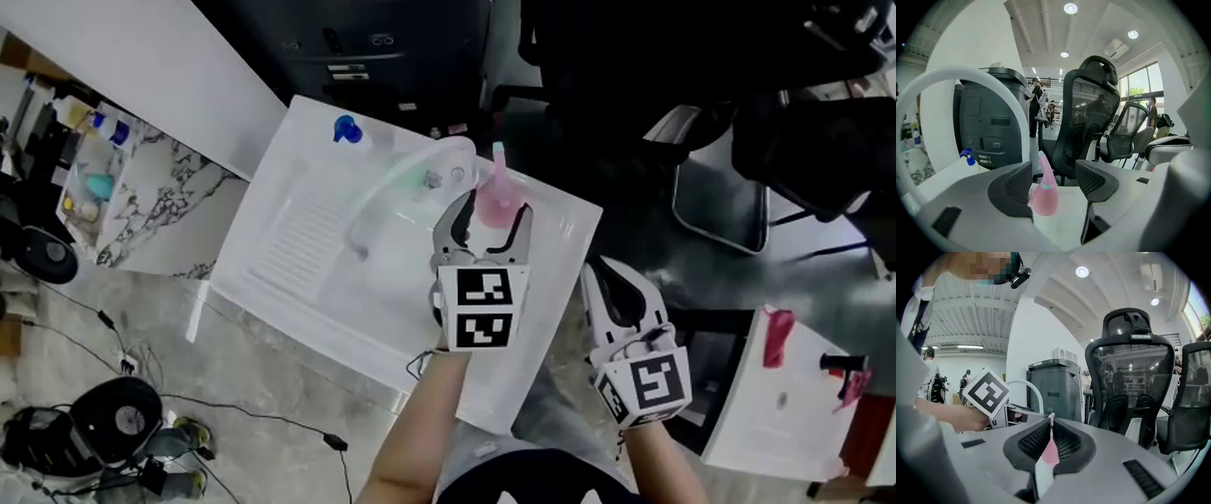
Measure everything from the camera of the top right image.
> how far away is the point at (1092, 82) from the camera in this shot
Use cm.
roughly 33 cm
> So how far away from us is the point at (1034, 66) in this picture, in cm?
roughly 455 cm
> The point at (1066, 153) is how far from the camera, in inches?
roughly 19 in
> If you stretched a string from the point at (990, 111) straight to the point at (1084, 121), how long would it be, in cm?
roughly 59 cm
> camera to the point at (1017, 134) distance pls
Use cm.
roughly 46 cm
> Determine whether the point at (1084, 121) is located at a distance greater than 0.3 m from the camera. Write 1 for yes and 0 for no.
1
